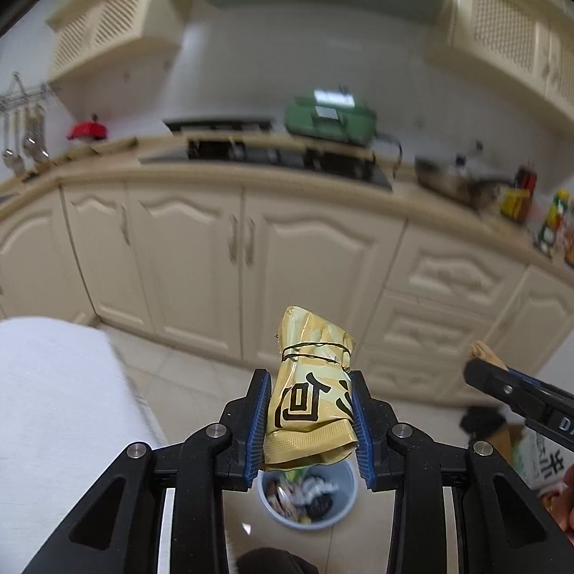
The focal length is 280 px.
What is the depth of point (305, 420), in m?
0.089
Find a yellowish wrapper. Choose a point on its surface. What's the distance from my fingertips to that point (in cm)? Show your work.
Where the fingertips would meet: at (305, 370), depth: about 13.1 cm
Yellowish wrapper: at (309, 423), depth: about 8.8 cm
Ahead = object depth - fingertip depth = 8.8 - 13.1 = -4.3 cm
Right of the fingertips: about 0.1 cm
Down from the fingertips: about 0.8 cm
Distance = sqrt(ahead^2 + right^2 + down^2) = sqrt((-4.3)^2 + 0.1^2 + 0.8^2) = 4.4 cm
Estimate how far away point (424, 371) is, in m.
0.979
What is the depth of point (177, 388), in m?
0.953
